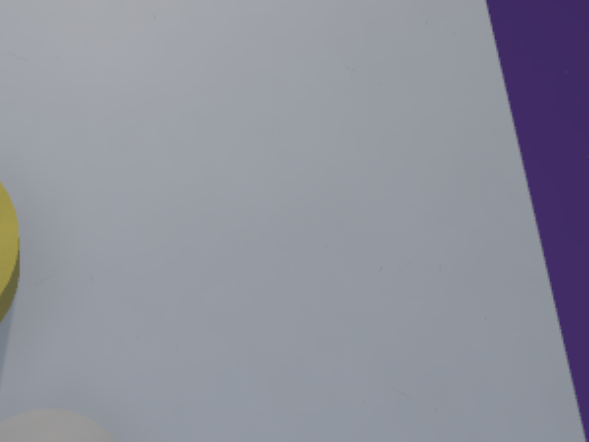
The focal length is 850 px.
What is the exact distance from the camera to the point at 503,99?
57.6 cm

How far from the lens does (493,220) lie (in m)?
0.541

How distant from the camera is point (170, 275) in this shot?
469mm

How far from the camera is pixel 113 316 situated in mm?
453

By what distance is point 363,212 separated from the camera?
1.694ft

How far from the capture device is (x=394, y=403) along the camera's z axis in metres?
0.481

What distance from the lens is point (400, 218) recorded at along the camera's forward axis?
1.714 feet
